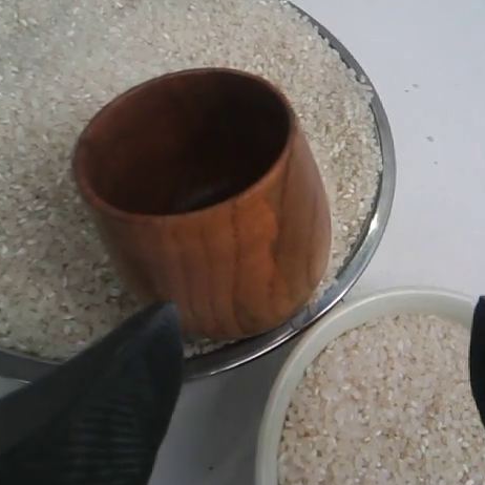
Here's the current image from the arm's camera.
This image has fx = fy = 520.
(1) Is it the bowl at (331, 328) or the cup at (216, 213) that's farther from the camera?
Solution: the bowl
